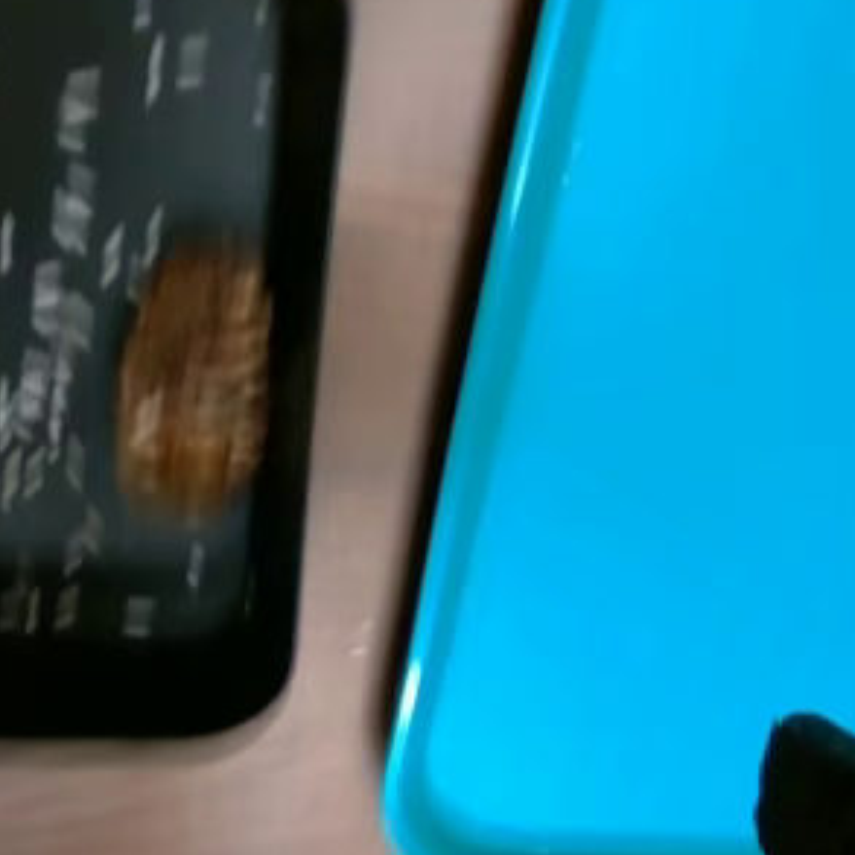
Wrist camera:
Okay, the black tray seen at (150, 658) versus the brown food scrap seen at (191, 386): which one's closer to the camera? brown food scrap
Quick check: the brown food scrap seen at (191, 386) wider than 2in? no
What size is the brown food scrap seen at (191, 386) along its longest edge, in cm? 6.1
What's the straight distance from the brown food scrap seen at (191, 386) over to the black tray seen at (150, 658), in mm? 81
